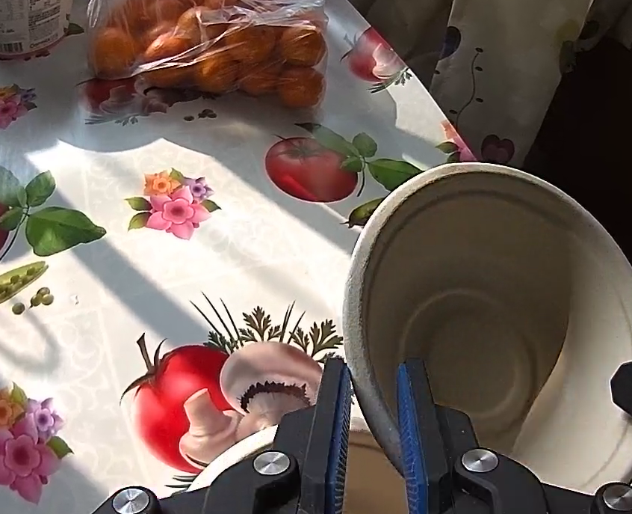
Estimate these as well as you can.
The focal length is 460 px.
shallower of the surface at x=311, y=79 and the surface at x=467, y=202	surface at x=467, y=202
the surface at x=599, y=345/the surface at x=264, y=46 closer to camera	surface at x=599, y=345
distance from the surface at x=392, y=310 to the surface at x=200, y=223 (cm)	15.6
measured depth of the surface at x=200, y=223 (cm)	27.6
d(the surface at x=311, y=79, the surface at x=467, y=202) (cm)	22.6
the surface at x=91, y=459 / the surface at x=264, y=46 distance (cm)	29.7
